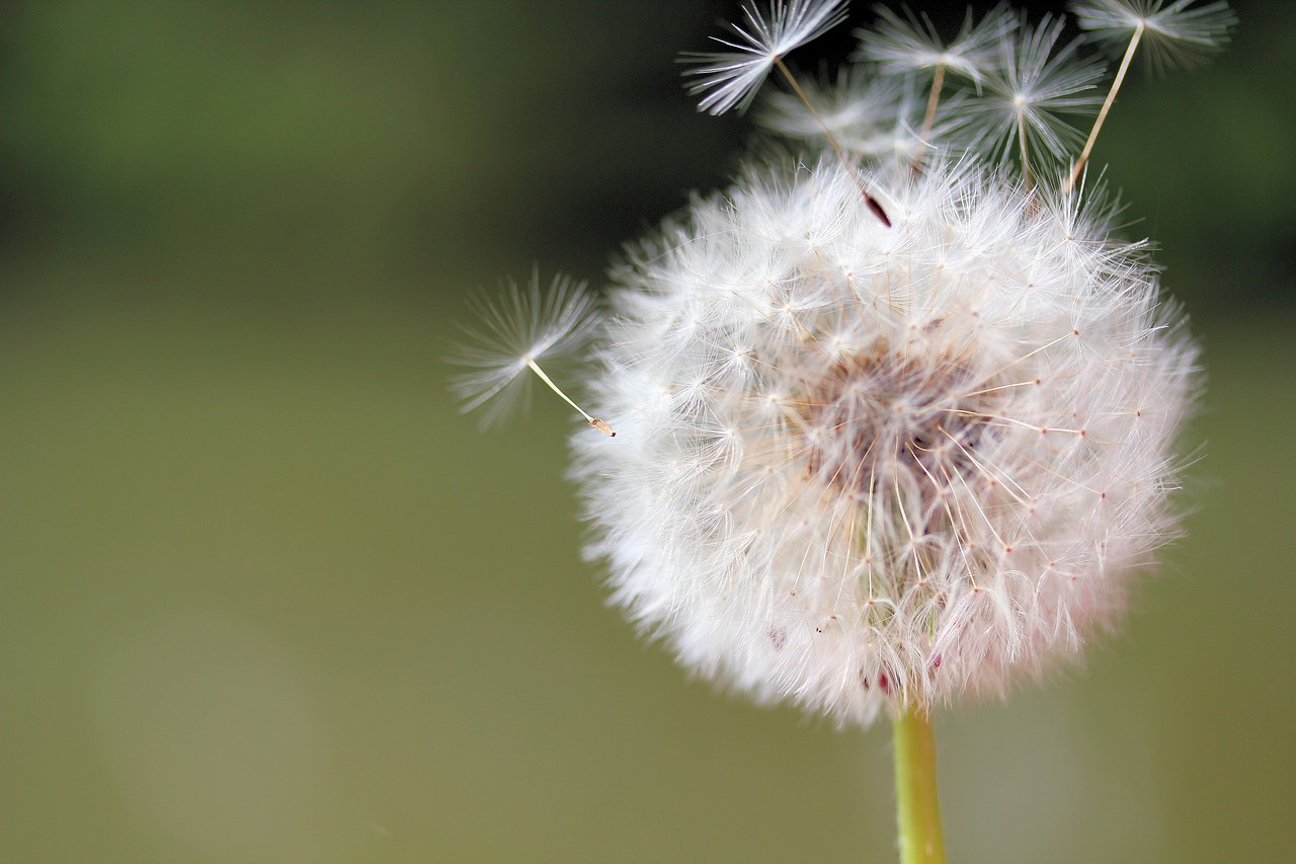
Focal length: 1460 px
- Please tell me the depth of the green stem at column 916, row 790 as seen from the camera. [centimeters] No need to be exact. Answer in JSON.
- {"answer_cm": 9}
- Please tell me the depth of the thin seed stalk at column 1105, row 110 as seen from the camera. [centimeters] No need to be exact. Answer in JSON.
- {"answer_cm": 8}
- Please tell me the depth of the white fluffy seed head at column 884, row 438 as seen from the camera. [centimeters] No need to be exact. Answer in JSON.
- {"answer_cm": 9}
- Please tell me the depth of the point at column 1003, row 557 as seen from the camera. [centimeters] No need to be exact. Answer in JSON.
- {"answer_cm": 8}
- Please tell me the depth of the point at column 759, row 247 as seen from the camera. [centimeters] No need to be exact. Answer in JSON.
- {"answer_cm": 9}
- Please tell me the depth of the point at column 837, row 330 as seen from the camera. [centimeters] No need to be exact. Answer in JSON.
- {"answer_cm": 9}
